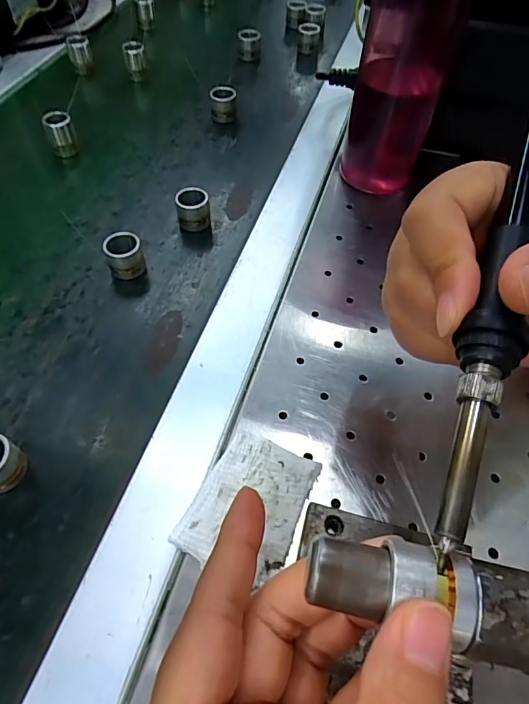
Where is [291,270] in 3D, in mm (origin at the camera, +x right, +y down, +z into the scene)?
(19, -57, 316)

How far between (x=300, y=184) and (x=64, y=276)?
0.651 feet

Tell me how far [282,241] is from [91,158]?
208 millimetres

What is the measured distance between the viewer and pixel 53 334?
0.29 meters

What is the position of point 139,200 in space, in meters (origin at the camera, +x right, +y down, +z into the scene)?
(-0.102, -0.124, 0.370)

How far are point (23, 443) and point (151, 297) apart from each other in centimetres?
12.1

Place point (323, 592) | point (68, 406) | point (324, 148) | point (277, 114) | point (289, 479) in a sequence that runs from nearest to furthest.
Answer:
point (323, 592)
point (289, 479)
point (68, 406)
point (324, 148)
point (277, 114)

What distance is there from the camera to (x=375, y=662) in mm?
110

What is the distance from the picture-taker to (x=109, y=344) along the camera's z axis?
28.7cm

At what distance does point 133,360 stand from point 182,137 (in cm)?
25.5

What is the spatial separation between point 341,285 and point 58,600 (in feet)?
0.80

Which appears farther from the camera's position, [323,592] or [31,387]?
[31,387]

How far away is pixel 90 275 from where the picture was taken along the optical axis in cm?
31.9

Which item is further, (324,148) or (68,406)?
(324,148)

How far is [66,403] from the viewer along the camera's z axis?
0.26 meters

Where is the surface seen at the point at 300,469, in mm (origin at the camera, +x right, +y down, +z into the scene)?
(18, 59, 229)

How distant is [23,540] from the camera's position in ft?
0.73

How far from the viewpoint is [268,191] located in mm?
374

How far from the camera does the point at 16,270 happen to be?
322 millimetres

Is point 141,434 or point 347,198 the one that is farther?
point 347,198

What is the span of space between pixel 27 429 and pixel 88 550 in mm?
78

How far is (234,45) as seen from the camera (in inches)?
20.62

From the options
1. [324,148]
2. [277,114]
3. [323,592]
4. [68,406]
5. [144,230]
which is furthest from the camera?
[277,114]
